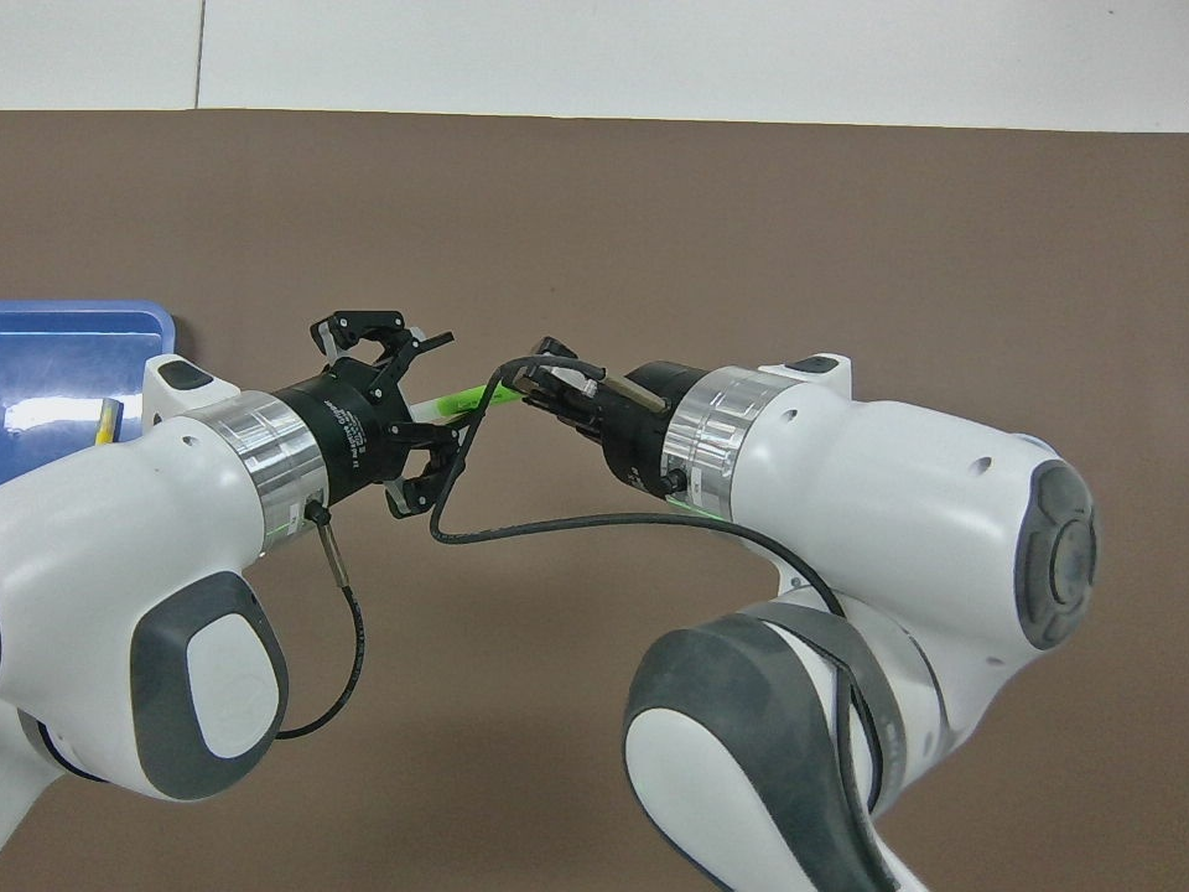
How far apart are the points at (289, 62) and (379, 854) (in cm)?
83.8
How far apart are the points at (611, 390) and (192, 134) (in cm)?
69.2
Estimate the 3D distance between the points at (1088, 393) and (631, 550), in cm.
51.2
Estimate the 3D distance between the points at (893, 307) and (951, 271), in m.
0.079
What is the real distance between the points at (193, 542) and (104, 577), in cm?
4.4
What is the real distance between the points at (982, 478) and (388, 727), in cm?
67.2
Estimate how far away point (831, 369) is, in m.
0.453
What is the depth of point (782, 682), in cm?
32.1
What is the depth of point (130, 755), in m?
0.387
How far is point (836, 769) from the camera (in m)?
0.313
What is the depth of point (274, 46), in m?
0.939
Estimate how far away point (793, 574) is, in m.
0.408
